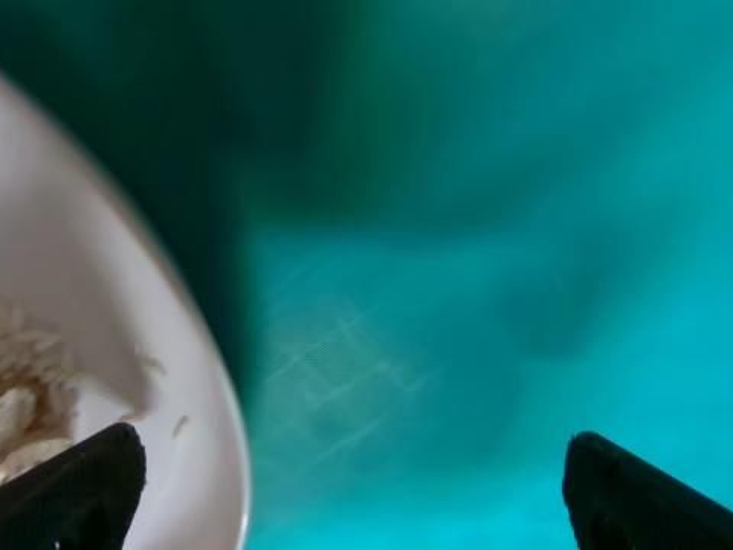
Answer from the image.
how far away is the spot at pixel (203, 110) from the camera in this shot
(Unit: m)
The spot at pixel (203, 110) sits about 0.08 metres away.
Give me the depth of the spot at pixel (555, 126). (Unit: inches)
Roughly 3 inches.
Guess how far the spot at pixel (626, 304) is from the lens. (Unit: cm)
Approximately 11 centimetres.
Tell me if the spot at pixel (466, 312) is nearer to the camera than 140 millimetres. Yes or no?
Yes.
